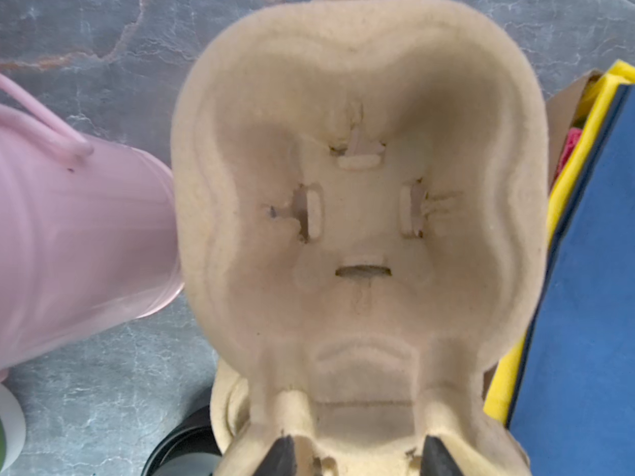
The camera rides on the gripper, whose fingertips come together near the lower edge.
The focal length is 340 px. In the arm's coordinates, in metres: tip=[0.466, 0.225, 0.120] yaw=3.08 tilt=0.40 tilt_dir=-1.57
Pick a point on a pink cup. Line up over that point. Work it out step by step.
Pink cup: at (64, 198)
Going straight down, the gripper lands at: (352, 450)
Gap right in the image: about -0.092 m
Gap up in the image: about 0.068 m
Image right, in the arm's axes = (cos(yaw), sin(yaw)) = (cos(3.08), sin(3.08)) = (-0.998, 0.062)
Image up, in the arm's axes = (-sin(yaw), cos(yaw)) = (-0.062, -0.998)
Move = gap right * image right + gap up * image up = -0.092 * (-0.998, 0.062) + 0.068 * (-0.062, -0.998) = (0.088, -0.074) m
New position = tip + move = (0.466, 0.225) + (0.088, -0.074) = (0.554, 0.151) m
Length of the move = sqrt(0.088^2 + (-0.074)^2) = 0.115 m
Lined up already (within 0.02 m)? 0.115 >= 0.02, so no
